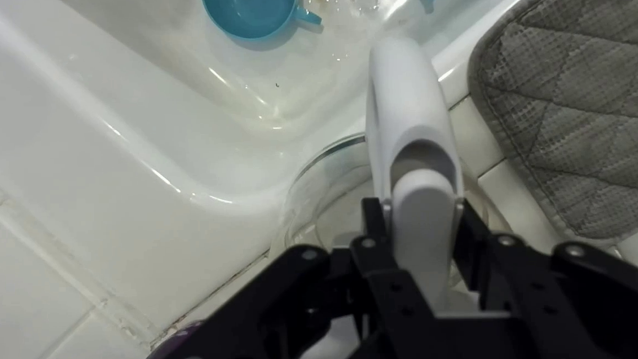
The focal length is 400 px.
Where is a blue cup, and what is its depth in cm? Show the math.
Pixel: (250, 4)
Edges: (204, 7), (301, 7)
Size in the image = 301 - 204 = 97 px
Physical size ≈ 9.8 cm
Depth = focal length × physical size / size in the image = 400 × 9.8 / 97 = 40.4 cm
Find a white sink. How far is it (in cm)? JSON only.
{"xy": [170, 134], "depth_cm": 35.0}
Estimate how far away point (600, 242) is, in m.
0.307
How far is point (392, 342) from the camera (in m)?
0.078
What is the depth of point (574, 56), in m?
0.270
